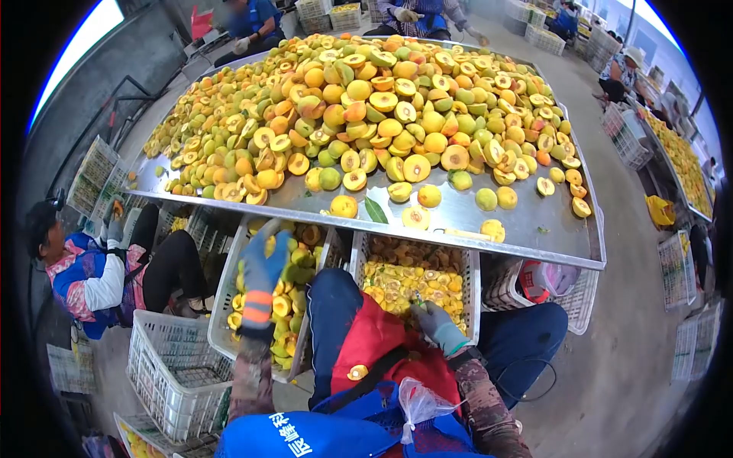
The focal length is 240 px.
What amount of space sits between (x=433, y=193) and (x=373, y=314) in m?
0.325

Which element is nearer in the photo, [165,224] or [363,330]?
[363,330]

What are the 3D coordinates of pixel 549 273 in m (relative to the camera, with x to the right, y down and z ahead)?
(0.715, 0.150, 0.752)

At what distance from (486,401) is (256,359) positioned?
391 millimetres

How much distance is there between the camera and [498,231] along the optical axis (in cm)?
47.7

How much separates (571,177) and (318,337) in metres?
0.842

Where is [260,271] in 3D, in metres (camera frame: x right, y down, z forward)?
(-0.197, 0.060, 0.373)

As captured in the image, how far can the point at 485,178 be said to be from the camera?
0.563m

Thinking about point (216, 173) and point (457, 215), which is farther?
point (216, 173)

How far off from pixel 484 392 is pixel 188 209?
136.9 cm

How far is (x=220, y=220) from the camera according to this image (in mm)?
996

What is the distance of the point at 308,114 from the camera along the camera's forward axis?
0.526 meters

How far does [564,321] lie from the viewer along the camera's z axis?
0.342 meters

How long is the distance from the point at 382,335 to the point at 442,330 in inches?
6.23

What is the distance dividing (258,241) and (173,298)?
88.0 cm

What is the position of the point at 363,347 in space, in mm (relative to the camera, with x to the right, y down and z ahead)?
(-21, 237, 465)

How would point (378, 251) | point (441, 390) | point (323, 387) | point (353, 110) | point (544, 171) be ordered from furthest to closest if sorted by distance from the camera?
point (378, 251) > point (544, 171) > point (353, 110) > point (323, 387) > point (441, 390)

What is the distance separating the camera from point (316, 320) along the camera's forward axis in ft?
1.695

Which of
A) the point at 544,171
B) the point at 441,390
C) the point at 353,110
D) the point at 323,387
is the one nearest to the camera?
the point at 441,390

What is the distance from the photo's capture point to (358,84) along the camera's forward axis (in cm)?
49.7

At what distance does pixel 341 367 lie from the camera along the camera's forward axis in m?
0.436

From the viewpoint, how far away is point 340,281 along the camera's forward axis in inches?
21.30

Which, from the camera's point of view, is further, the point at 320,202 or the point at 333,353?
the point at 320,202
